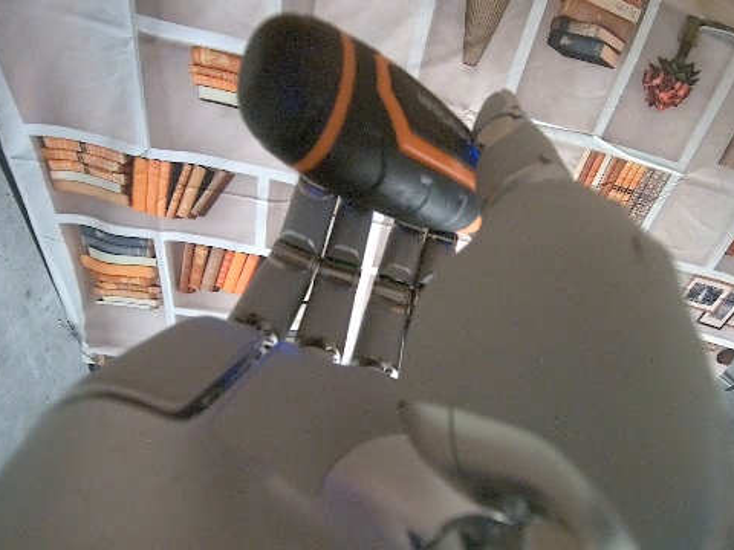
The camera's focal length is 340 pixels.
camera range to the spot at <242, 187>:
0.56 metres
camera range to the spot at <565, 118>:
0.52 metres
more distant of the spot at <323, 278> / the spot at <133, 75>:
the spot at <133, 75>
